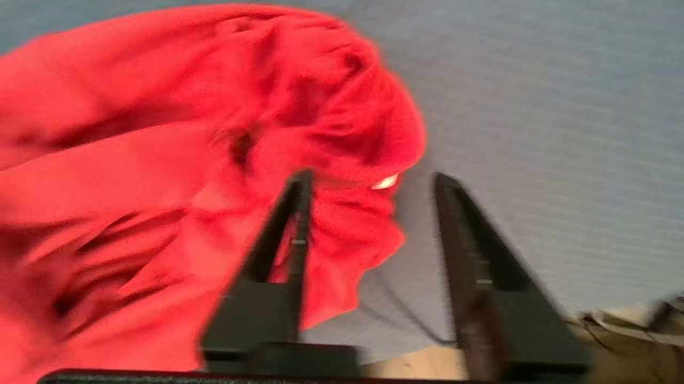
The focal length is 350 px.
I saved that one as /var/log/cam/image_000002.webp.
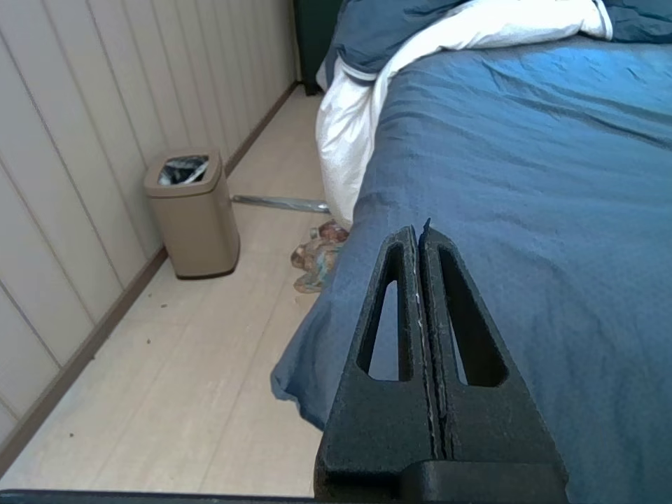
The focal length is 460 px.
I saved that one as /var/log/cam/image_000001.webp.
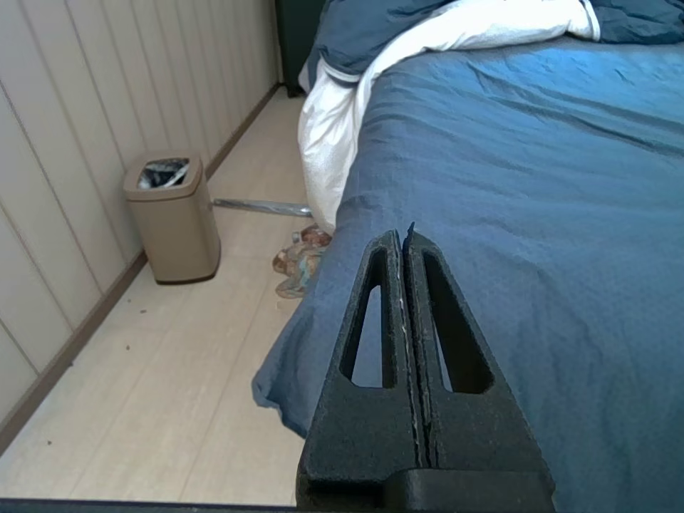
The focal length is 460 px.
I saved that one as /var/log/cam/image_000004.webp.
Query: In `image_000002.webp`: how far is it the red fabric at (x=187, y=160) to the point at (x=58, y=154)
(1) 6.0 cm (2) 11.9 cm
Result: 1
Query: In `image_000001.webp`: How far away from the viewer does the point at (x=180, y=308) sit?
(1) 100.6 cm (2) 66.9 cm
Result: 1
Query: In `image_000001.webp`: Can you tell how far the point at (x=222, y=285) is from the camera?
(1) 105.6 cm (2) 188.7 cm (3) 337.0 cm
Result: 1
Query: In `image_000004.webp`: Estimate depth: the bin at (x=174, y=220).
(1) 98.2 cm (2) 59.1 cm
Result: 1
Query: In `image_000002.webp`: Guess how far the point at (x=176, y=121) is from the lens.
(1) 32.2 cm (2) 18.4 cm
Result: 2
